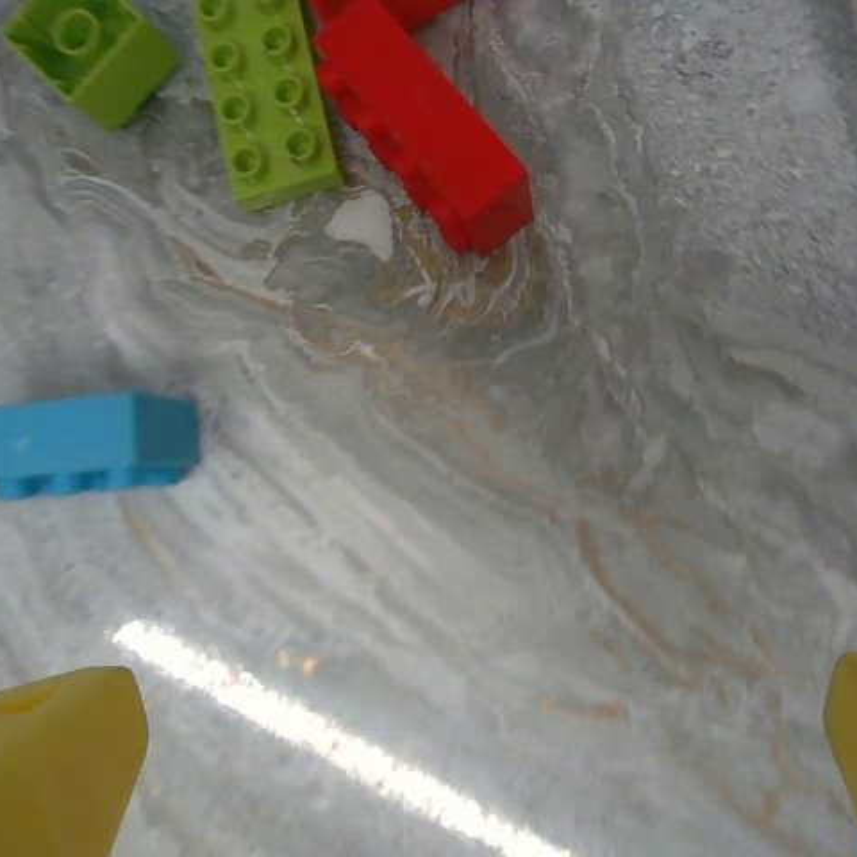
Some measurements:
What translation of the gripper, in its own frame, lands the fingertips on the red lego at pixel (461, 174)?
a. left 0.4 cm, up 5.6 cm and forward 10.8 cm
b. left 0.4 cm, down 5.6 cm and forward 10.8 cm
a
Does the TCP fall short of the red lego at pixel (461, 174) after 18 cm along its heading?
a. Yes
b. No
b
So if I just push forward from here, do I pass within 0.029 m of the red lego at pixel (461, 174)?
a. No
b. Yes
a
